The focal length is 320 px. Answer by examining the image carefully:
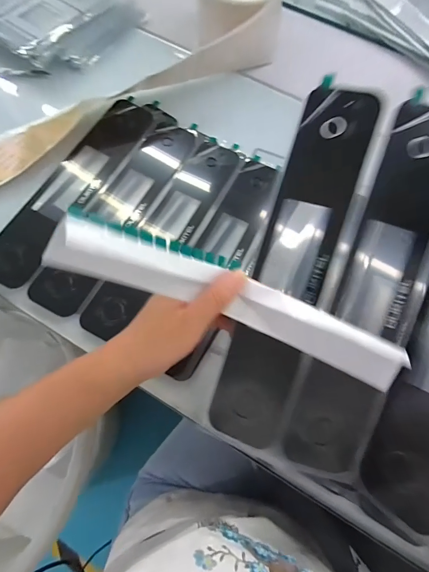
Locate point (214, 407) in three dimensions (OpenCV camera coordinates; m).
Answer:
(0.000, 0.111, 0.295)

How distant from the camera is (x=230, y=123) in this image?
0.50m

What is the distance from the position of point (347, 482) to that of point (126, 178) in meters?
0.43

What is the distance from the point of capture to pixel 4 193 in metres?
0.42

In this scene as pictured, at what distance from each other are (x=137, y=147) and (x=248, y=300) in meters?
0.31

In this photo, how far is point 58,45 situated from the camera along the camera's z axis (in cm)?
49.2

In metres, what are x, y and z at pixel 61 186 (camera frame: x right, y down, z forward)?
(-0.201, -0.131, 0.424)

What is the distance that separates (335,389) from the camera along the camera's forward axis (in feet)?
0.90

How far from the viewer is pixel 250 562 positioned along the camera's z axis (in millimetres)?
220

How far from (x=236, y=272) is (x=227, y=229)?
17.1 cm

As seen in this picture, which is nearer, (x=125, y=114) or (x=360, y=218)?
(x=360, y=218)

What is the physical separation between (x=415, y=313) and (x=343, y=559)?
413 mm

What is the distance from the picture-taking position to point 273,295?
0.27 metres

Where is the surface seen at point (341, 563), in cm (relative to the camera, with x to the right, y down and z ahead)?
(17.9, 39.1, 45.3)

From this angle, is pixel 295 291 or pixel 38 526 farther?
pixel 38 526

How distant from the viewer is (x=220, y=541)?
0.780ft

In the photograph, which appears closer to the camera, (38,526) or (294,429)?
(294,429)

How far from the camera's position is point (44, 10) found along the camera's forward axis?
499 millimetres

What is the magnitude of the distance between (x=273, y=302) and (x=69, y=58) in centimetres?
52.8

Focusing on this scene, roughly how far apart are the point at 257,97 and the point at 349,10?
0.29 metres

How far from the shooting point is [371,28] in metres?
0.58

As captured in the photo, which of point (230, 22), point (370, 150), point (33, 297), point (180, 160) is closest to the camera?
point (370, 150)

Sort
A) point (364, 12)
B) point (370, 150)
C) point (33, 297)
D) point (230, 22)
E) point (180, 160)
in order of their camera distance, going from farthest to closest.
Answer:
point (364, 12) > point (230, 22) > point (180, 160) > point (33, 297) > point (370, 150)
